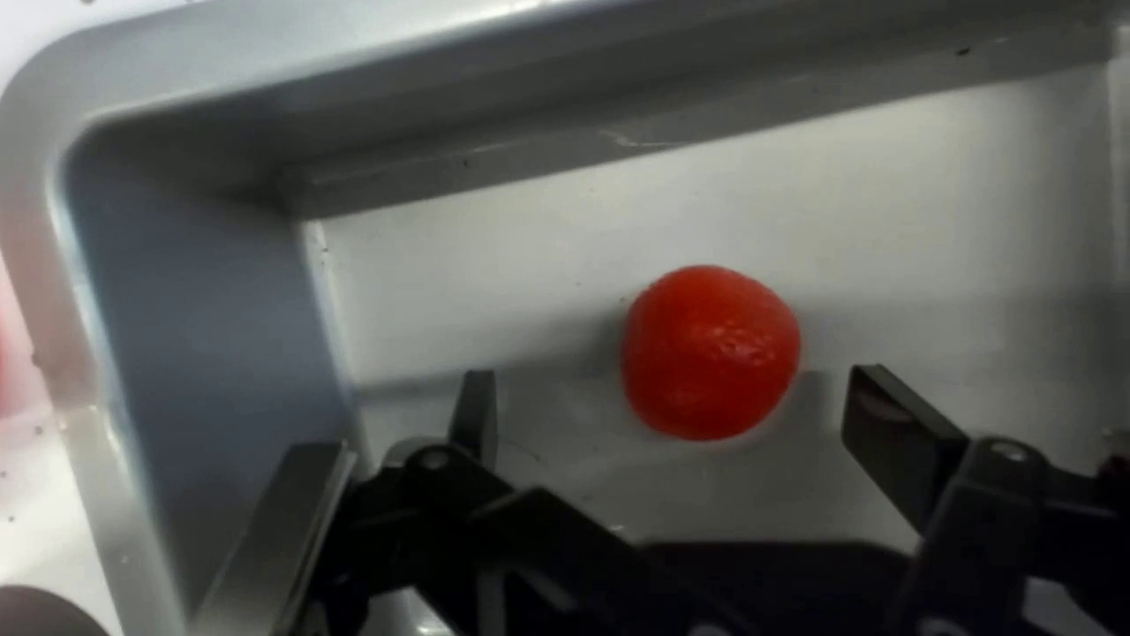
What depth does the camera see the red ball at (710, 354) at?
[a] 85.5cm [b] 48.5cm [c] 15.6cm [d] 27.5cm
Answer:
[c] 15.6cm
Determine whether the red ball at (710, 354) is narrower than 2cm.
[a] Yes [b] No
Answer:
[b] No
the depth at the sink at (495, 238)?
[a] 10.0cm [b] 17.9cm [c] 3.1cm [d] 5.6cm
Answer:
[b] 17.9cm
